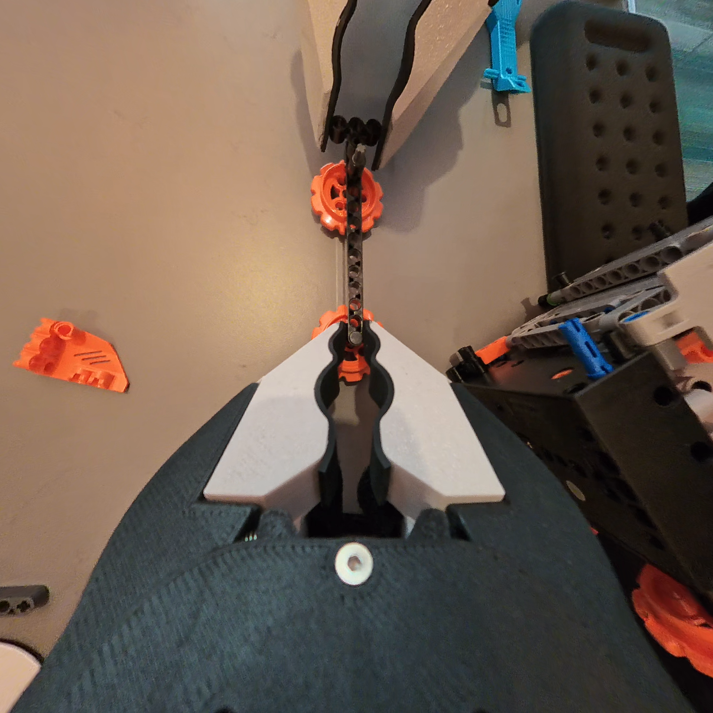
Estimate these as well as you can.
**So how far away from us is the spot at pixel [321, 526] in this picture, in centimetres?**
The depth of the spot at pixel [321, 526] is 16.0 cm.

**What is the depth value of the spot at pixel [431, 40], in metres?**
The z-distance from the camera to the spot at pixel [431, 40] is 0.110 m.

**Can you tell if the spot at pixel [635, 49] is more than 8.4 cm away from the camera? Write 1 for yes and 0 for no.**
1

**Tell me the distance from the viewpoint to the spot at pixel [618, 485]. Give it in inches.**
The spot at pixel [618, 485] sits 3.2 in from the camera.

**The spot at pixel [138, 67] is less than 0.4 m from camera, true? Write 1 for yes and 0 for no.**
1

